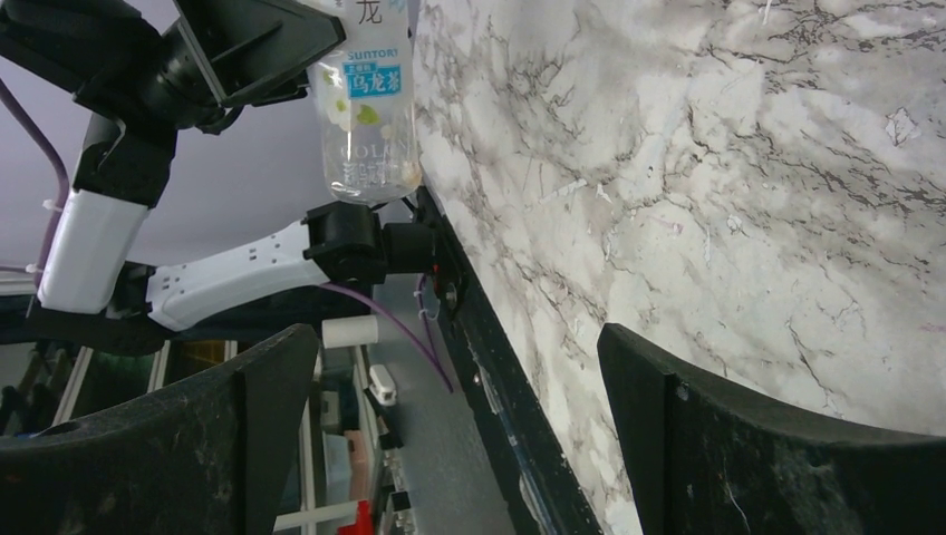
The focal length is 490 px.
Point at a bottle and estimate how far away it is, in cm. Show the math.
Pixel: (363, 77)
Endpoints: (316, 105), (412, 98)
Span in the image = sqrt((412 - 316)^2 + (105 - 98)^2) = 96 px
Physical span ≈ 5.7 cm
Distance from the camera = focal length * physical span / span in the image = 490 * 5.7 / 96 = 29.1 cm
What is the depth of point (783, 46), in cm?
19.1
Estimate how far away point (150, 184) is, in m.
0.392
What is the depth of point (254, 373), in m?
0.107
